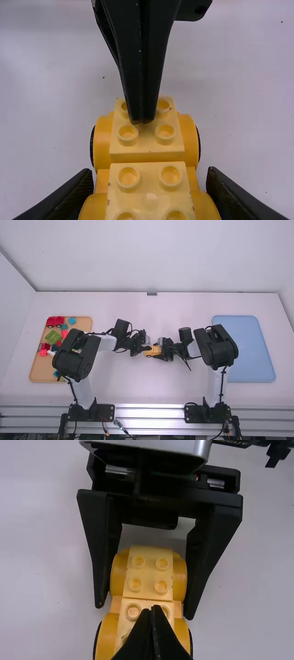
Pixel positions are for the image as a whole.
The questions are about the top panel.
[request] How long is a straight line from the fingertips to the car at pixel (148, 142)?
a: 0.9 cm b: 2.6 cm c: 0.5 cm d: 1.5 cm
[reply] b
